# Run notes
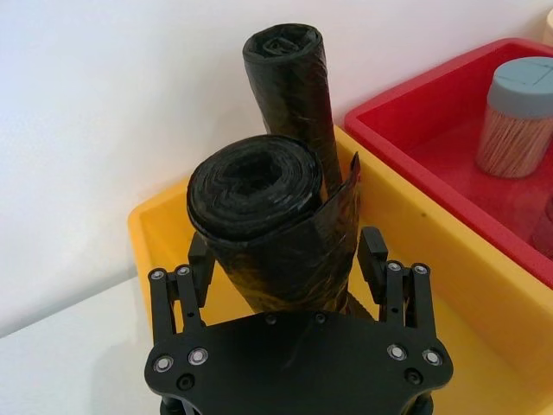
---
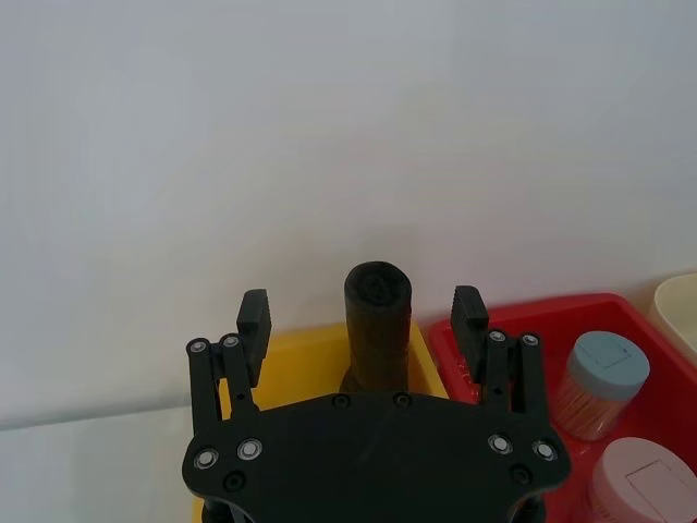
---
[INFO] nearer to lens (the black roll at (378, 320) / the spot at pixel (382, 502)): The spot at pixel (382, 502).
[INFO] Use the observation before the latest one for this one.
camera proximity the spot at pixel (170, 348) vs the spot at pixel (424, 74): The spot at pixel (170, 348).
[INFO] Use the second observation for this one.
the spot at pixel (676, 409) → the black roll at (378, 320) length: 29.0 cm.
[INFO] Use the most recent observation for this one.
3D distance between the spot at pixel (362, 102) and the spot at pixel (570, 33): 13.3 cm.
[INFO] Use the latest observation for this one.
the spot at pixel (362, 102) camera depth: 27.7 cm.
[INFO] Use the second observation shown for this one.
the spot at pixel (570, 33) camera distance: 25.9 cm.
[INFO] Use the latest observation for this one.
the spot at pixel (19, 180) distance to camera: 28.7 cm.
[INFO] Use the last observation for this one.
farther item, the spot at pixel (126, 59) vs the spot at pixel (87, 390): The spot at pixel (87, 390).
